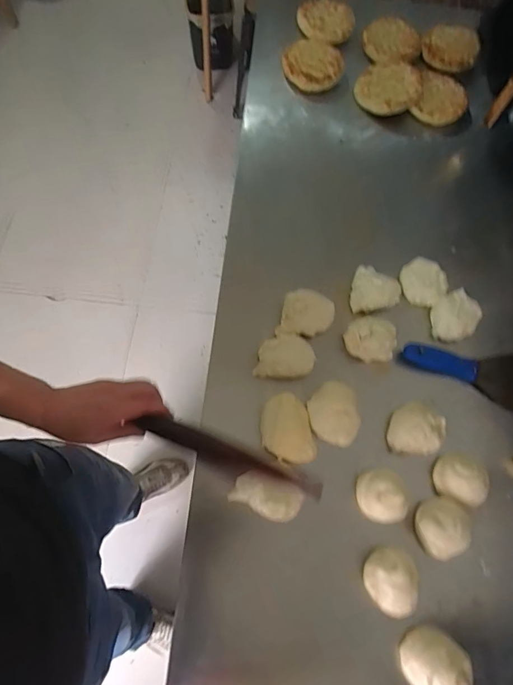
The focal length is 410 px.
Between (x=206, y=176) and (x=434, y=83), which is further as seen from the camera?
(x=206, y=176)

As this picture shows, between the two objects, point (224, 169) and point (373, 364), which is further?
point (224, 169)

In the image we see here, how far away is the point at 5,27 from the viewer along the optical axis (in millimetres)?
2133

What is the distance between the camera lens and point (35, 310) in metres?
1.740

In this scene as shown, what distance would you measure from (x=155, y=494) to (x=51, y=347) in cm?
83.4

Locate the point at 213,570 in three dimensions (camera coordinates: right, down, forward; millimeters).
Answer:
(-88, 469, 838)

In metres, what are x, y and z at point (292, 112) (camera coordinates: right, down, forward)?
(0.074, -0.481, 0.854)

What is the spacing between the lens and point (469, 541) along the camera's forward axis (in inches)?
21.14

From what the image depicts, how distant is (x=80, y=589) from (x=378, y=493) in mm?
374

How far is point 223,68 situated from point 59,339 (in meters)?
1.538

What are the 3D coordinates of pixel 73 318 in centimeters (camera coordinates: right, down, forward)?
(-79.5, -10.3, 176.7)

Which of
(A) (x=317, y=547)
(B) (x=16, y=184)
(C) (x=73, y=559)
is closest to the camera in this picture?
(C) (x=73, y=559)

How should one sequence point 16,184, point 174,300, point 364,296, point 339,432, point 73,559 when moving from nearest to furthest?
point 73,559
point 339,432
point 364,296
point 174,300
point 16,184

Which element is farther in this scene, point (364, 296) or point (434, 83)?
point (434, 83)

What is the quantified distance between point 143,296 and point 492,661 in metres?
1.553

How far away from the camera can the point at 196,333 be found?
67.78 inches

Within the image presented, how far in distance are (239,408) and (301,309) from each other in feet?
0.876

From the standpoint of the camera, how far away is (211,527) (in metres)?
0.895

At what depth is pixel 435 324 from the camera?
26.59 inches

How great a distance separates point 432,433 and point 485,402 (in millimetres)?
127

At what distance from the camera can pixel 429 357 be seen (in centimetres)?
65.9

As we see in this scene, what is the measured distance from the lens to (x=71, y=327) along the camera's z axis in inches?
69.52

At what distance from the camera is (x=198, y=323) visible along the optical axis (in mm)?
1707
